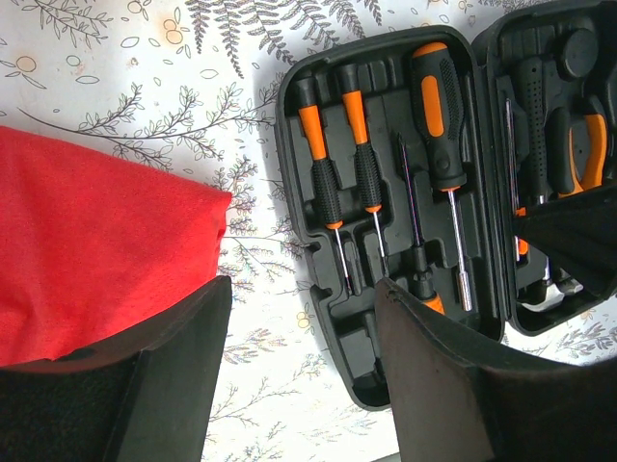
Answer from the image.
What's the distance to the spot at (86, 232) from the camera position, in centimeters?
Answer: Looks like 19.9 cm.
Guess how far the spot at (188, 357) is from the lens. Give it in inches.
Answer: Roughly 3.9 in.
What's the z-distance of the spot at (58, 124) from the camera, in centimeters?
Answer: Depth: 20.6 cm.
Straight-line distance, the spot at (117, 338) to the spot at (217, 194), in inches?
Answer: ~5.8 in
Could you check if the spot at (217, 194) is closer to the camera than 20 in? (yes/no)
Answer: Yes.
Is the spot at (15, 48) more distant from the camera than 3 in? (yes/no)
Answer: Yes.
